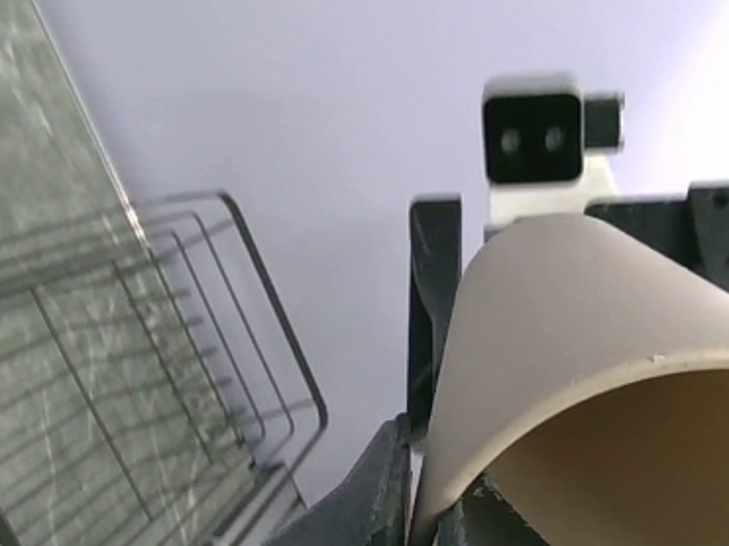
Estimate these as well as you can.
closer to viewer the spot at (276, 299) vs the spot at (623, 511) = The spot at (623, 511)
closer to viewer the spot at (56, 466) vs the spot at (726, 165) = The spot at (56, 466)
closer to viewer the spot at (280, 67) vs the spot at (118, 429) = The spot at (118, 429)
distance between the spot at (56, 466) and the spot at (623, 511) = 20.6 inches
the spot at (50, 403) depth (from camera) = 24.3 inches
